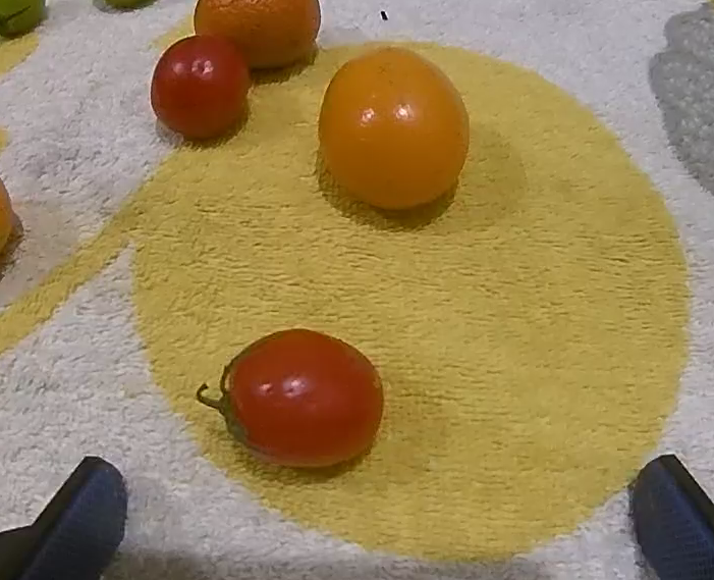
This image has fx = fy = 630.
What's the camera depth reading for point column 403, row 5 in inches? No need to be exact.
Roughly 8 inches from the viewpoint.

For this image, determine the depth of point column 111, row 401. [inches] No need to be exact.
Approximately 5 inches.

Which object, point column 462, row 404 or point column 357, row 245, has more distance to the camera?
Probably point column 357, row 245.

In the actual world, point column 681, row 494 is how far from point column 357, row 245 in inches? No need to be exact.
About 4 inches.

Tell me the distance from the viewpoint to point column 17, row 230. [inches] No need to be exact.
Depth: 6 inches.

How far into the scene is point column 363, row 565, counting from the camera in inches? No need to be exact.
4 inches from the camera.

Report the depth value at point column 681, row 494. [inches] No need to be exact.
Roughly 3 inches from the viewpoint.

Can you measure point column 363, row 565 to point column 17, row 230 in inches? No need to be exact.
It's about 5 inches.

